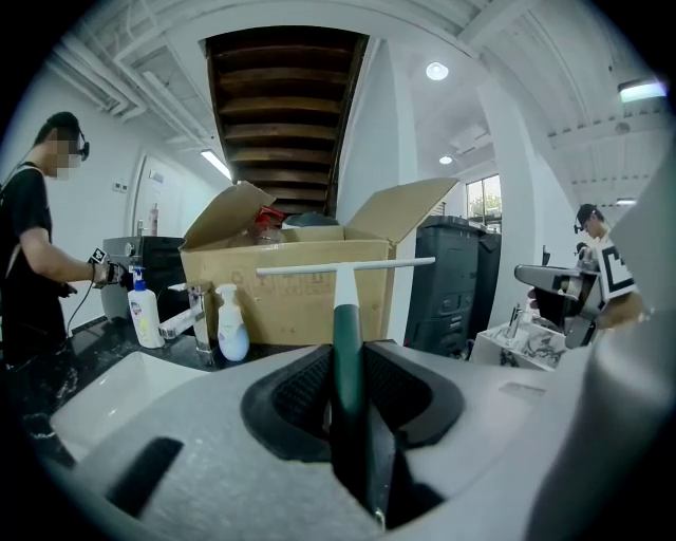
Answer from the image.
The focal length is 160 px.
In three-dimensional space, how far apart are the surface at (292,222) and the squeegee handle located at (348,355) (centimeters)? Number only. It may not be in the frame, in which case answer none.
Answer: 126.2
Determine whether the surface at (225,315) is located at a distance greater than 69 centimeters from the camera. (yes/no)
Answer: No
